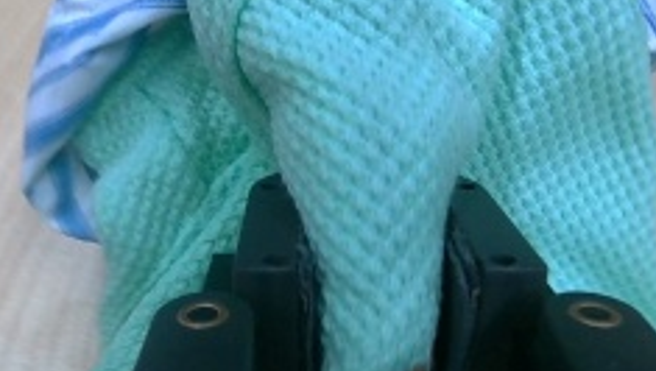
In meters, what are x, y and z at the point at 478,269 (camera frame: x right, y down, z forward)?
(0.020, 0.011, 0.079)

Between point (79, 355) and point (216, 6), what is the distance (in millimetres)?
82

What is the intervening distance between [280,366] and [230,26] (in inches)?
1.85

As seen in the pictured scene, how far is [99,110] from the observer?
0.377ft

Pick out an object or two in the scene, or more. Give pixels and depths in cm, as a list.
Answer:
- green cloth (383, 107): 8.2 cm
- blue striped cloth (73, 76): 10.6 cm

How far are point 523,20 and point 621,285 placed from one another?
0.160ft

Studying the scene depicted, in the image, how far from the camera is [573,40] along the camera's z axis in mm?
98

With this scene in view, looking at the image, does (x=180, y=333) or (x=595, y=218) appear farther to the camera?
(x=595, y=218)

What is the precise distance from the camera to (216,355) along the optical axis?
6.7 centimetres

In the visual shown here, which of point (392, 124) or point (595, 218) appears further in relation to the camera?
point (595, 218)

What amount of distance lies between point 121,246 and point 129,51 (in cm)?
3.5

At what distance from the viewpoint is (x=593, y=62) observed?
0.099 meters

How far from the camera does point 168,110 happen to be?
11.3 centimetres

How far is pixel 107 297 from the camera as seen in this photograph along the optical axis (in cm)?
11.1

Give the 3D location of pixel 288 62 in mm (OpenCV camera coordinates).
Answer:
(-5, -16, 83)

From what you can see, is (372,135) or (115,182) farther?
(115,182)

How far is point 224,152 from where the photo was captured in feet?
0.367

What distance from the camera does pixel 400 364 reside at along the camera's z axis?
8.0 centimetres
